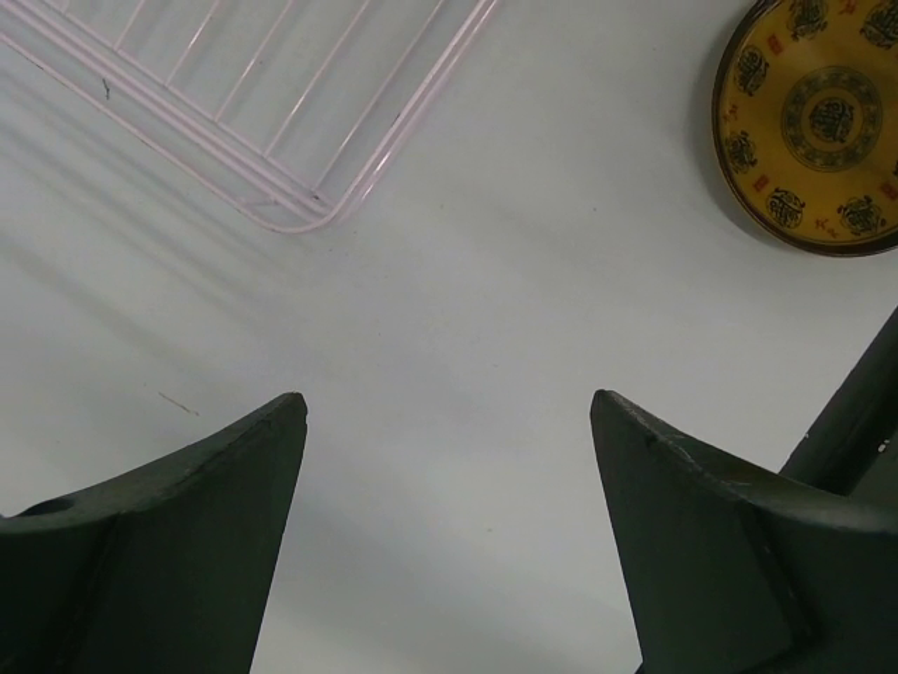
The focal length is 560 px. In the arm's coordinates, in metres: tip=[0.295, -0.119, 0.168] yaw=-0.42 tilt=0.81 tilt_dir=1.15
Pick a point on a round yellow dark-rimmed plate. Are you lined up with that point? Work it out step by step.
Round yellow dark-rimmed plate: pixel (806, 91)
Spot straight below the gripper: (457, 336)
Offset right in the picture ~ 0.188 m
Offset up in the picture ~ 0.129 m
Picture right, in the arm's axes = (cos(yaw), sin(yaw)) = (cos(-0.42), sin(-0.42)) = (0.913, -0.408)
Picture up, in the arm's axes = (-sin(yaw), cos(yaw)) = (0.408, 0.913)
Move = offset right * picture right + offset up * picture up = 0.188 * (0.913, -0.408) + 0.129 * (0.408, 0.913) = (0.224, 0.041) m
Goal = tip + move = (0.295, -0.119) + (0.224, 0.041) = (0.519, -0.078) m
Distance to move = sqrt(0.224**2 + 0.041**2) = 0.228 m
Lined up (within 0.02 m)? 0.228 >= 0.02, so no
